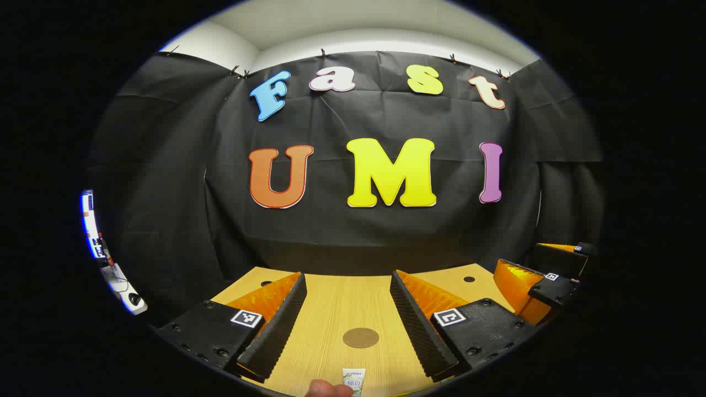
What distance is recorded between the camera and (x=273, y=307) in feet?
0.26

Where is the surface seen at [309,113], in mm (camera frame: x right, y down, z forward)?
(-191, -433, 663)

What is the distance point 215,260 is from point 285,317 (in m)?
0.83

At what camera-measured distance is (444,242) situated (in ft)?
2.03

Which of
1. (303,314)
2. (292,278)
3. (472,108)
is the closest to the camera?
(292,278)

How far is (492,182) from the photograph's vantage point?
1.863ft

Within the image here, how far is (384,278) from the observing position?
594mm

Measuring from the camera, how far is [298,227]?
646mm

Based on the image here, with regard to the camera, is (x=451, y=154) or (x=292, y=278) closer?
(x=292, y=278)

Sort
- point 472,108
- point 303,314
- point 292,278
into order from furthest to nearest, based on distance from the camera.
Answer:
point 472,108 > point 303,314 > point 292,278

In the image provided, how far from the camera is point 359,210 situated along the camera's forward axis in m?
0.65

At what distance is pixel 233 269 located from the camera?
633 mm

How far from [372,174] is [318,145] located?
25.6cm

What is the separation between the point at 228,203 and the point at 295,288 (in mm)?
717

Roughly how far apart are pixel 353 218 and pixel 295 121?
1.753 feet

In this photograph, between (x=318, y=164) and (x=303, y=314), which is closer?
(x=303, y=314)

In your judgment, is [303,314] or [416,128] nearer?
[303,314]

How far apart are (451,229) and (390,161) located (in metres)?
0.39

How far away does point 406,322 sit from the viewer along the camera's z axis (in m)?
0.09

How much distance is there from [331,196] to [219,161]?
565 mm

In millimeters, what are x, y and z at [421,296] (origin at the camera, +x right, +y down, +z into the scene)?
(47, 75, 97)

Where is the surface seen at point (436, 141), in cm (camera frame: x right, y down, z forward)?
(33.9, -27.0, 61.2)

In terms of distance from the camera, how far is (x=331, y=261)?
0.64m
